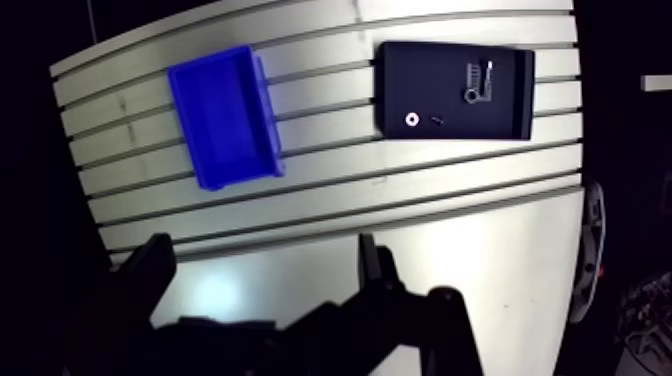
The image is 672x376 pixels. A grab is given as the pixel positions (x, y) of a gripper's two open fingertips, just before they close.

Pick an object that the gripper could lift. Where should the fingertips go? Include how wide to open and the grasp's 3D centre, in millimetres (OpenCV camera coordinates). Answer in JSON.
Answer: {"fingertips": [[179, 145], [217, 131]], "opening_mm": 56, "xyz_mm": [-167, -75, 457]}

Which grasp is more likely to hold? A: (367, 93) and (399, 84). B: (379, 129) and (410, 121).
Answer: A

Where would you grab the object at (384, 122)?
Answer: [[372, 85], [394, 87]]

